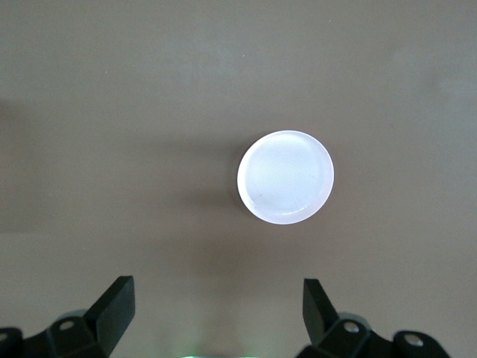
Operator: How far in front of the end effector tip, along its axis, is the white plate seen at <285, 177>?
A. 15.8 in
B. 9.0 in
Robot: A
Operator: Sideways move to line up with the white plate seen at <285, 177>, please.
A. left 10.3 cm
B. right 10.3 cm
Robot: B
